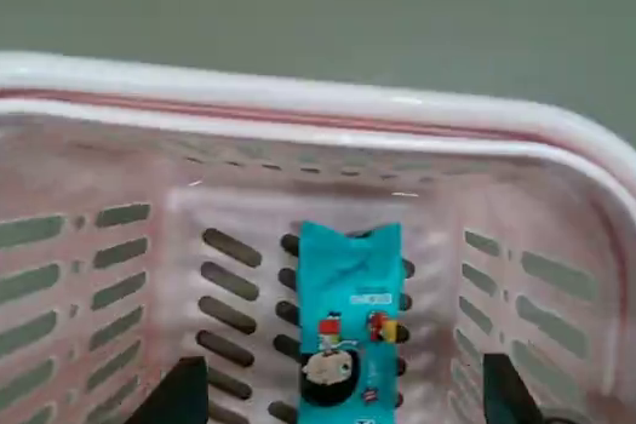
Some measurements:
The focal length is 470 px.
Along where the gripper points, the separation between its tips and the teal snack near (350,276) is 0.068 m.
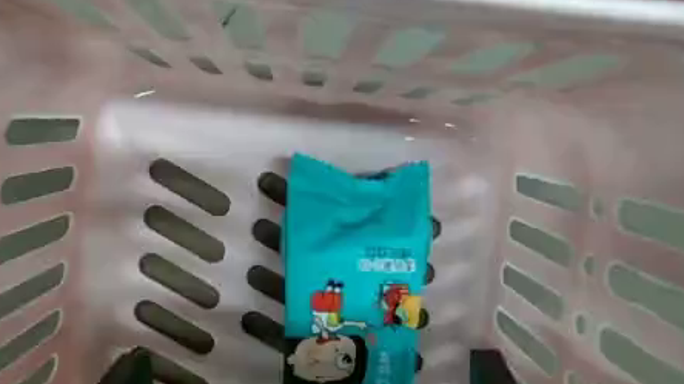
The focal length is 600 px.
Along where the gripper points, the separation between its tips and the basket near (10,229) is 0.015 m.
